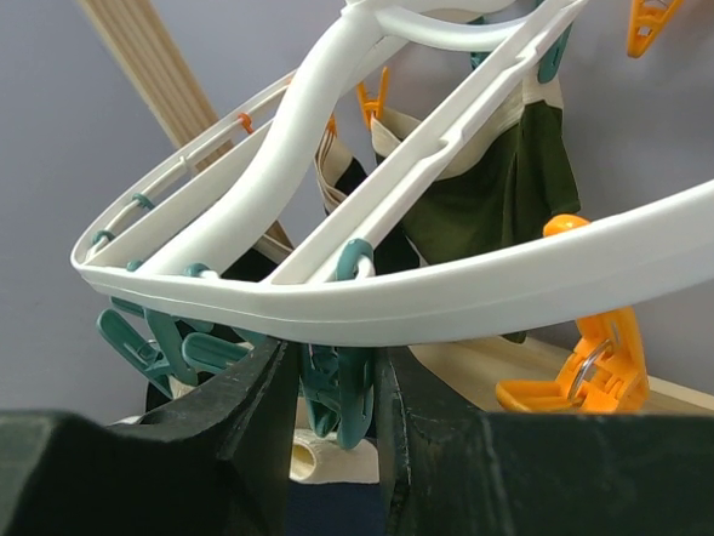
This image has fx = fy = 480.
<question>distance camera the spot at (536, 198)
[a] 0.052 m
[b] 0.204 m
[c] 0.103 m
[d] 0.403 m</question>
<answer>[d] 0.403 m</answer>
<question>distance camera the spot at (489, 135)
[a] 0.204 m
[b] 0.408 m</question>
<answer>[b] 0.408 m</answer>
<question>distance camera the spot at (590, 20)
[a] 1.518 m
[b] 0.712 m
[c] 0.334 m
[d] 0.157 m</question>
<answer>[c] 0.334 m</answer>
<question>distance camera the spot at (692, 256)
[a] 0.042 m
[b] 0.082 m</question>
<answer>[b] 0.082 m</answer>
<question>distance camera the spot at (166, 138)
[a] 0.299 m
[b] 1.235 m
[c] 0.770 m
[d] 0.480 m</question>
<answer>[c] 0.770 m</answer>
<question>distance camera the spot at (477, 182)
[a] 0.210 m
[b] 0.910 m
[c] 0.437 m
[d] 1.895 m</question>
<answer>[c] 0.437 m</answer>
